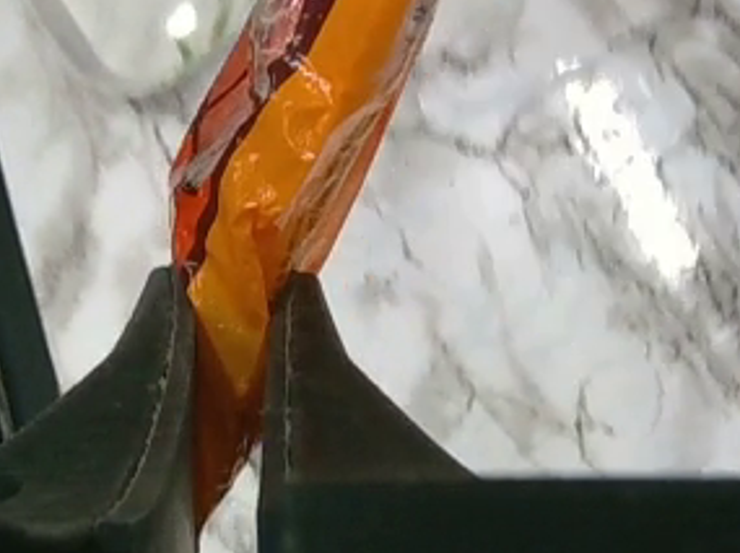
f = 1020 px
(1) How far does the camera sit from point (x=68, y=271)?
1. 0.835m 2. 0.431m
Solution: 2
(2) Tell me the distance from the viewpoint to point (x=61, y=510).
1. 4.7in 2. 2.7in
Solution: 2
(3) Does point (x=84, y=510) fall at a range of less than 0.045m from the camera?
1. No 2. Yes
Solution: 1
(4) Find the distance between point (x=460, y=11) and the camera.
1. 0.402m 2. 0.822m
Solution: 1
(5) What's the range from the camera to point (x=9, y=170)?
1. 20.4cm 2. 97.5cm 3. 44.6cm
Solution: 3
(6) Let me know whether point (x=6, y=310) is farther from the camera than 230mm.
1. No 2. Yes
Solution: 2
